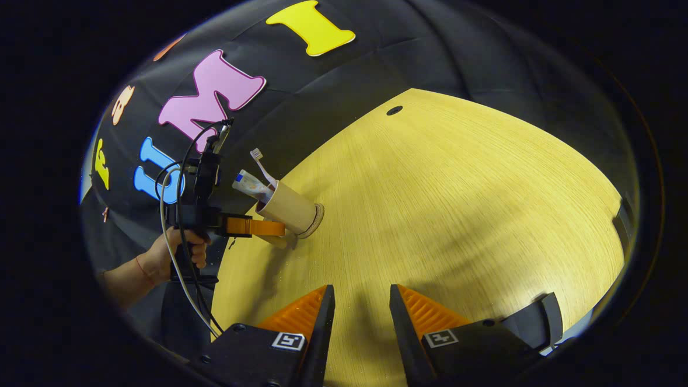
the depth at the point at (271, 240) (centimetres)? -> 31.8
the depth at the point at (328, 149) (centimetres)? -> 58.4
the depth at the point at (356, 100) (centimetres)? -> 56.0
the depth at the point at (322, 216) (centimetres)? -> 35.0
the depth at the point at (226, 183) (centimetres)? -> 65.7
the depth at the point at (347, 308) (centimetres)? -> 18.5
